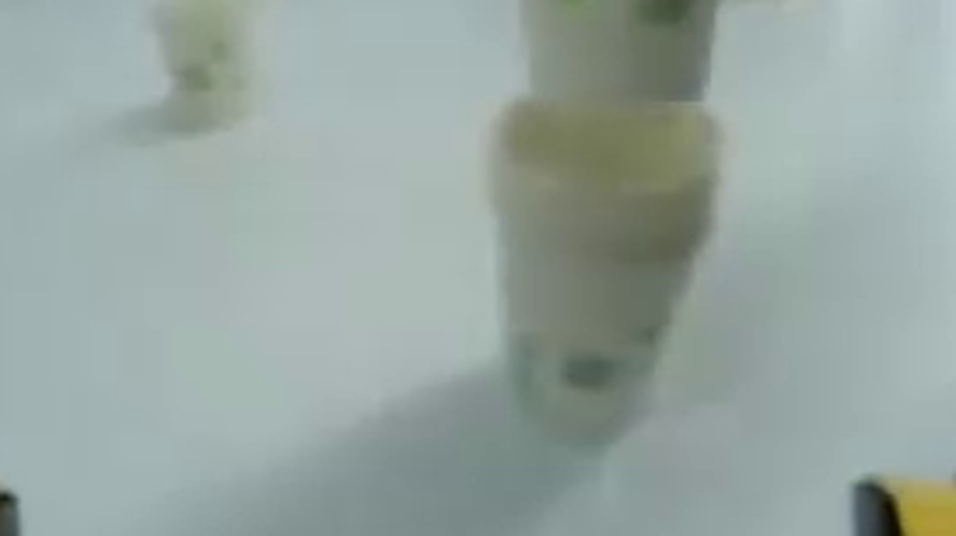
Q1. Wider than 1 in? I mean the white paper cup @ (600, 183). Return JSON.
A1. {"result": true}

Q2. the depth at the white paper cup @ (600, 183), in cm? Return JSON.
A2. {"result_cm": 19.9}

